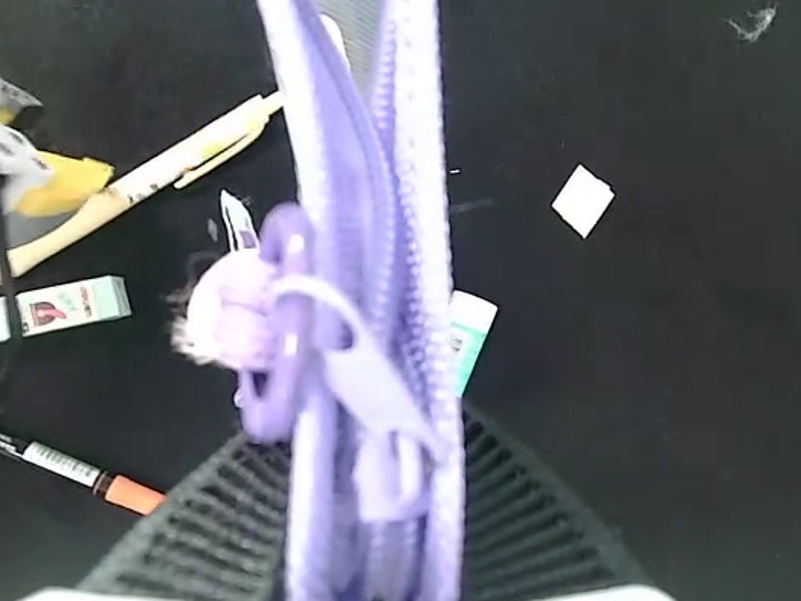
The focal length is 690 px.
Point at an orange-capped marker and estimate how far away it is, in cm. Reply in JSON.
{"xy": [52, 464], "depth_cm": 27.6}
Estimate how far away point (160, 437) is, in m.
0.288
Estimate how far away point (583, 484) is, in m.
0.311
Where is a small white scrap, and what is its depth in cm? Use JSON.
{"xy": [582, 197], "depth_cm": 31.1}
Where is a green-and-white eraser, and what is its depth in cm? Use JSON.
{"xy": [43, 311], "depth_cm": 27.1}
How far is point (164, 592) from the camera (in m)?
0.082
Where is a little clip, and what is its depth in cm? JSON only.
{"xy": [238, 221], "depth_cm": 29.1}
